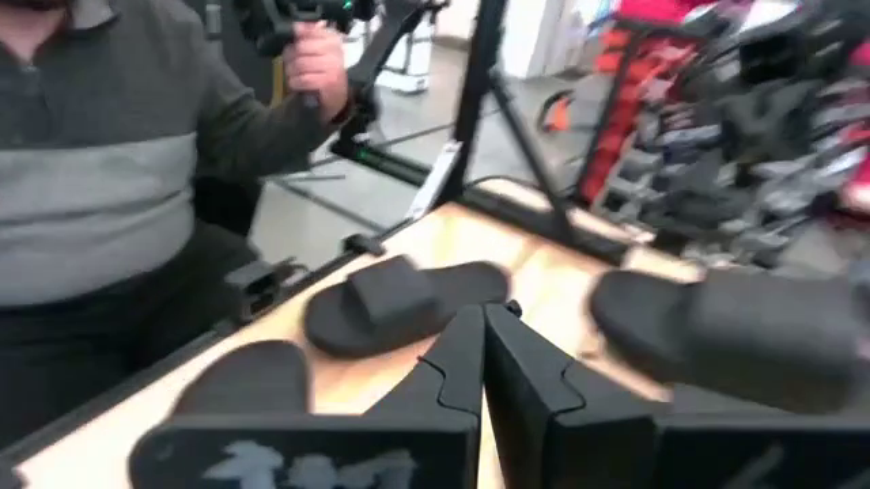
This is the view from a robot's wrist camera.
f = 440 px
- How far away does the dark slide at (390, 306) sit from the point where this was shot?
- ~43.3 centimeters.
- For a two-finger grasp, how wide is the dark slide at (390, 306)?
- ~9.4 centimeters.
